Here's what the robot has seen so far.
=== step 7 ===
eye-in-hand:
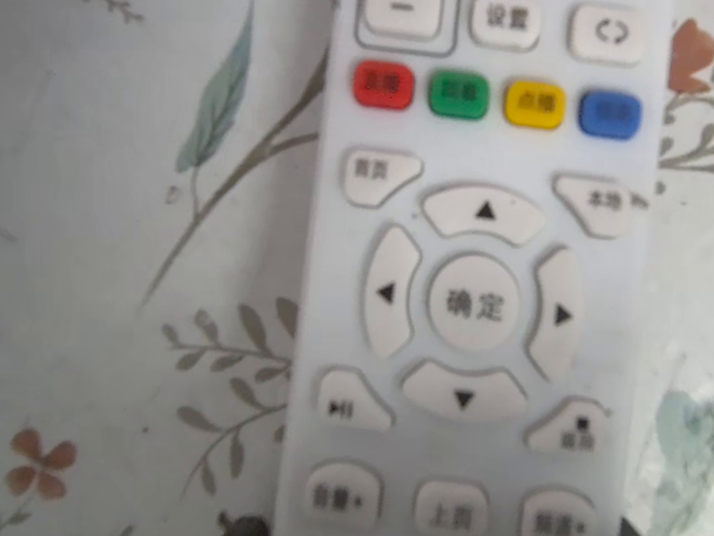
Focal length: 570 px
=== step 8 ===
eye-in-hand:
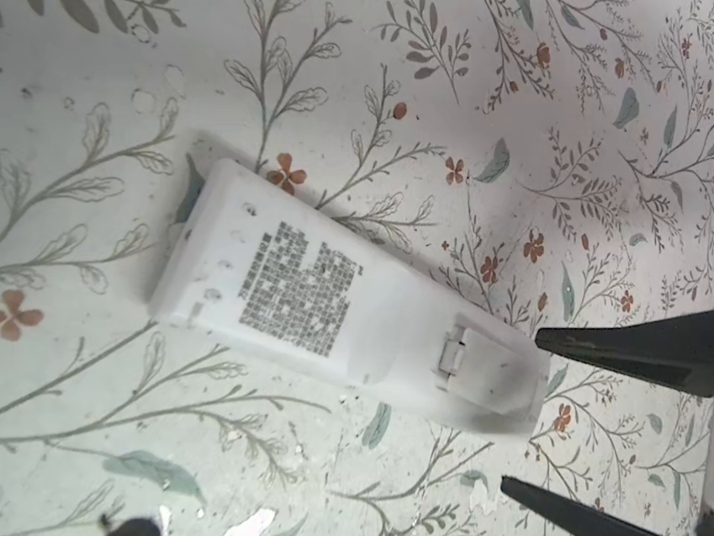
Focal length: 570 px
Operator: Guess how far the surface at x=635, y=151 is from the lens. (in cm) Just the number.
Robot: 33.9
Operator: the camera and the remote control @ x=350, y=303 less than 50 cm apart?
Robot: yes
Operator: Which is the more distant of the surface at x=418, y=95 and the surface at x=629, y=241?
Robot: surface at x=629, y=241
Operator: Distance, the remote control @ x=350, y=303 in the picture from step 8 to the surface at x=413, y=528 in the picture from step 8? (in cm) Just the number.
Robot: 11.1
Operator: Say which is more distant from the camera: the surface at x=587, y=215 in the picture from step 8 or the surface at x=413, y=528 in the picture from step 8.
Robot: surface at x=587, y=215 in the picture from step 8
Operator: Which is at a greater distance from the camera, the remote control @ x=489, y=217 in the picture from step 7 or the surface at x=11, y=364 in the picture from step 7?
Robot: surface at x=11, y=364 in the picture from step 7
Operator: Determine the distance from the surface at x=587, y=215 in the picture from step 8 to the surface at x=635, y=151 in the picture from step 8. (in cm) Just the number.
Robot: 6.9
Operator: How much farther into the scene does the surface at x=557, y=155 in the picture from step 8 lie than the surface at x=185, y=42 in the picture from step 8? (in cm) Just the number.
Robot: 11.1
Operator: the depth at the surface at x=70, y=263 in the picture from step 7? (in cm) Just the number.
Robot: 10.5
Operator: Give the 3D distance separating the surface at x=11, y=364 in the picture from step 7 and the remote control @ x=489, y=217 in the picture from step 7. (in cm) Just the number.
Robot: 8.5
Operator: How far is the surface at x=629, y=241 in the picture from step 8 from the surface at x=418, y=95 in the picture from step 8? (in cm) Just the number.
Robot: 19.1
